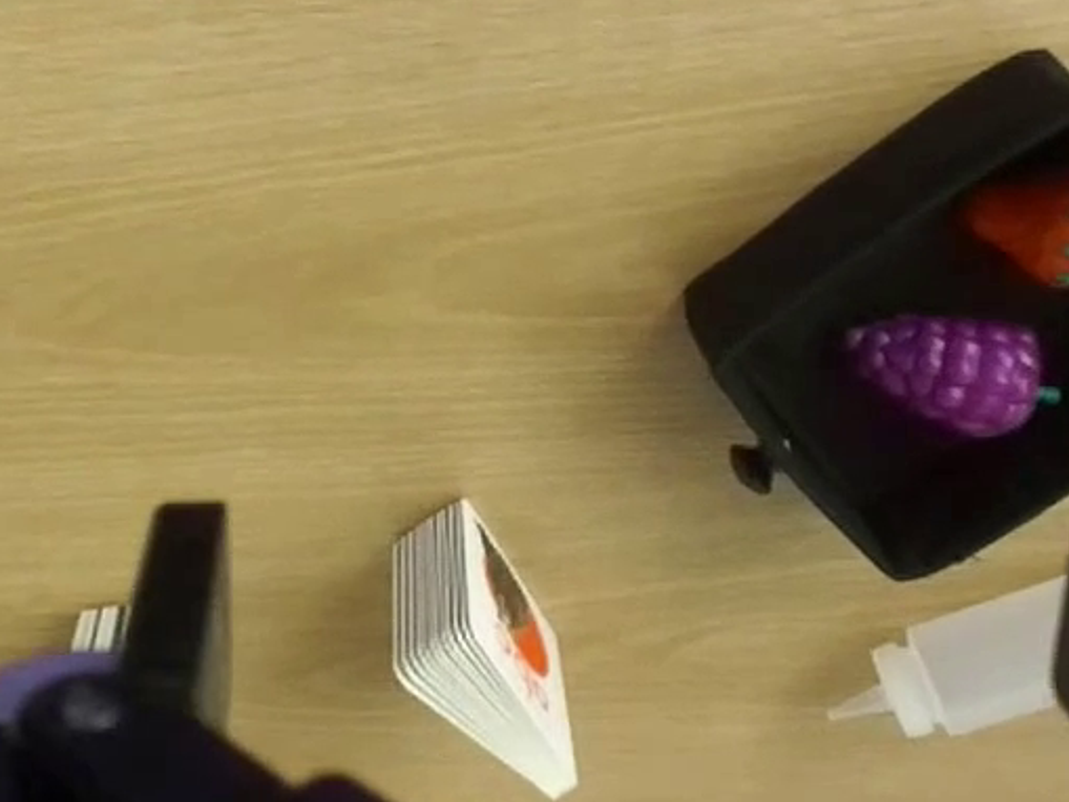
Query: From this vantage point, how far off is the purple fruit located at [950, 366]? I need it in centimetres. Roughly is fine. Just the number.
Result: 62
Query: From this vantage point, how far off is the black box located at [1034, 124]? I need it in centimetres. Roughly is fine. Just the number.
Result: 54
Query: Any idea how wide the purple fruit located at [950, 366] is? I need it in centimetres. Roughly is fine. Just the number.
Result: 4
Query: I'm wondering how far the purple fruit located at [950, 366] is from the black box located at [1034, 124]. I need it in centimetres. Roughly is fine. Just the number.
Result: 11
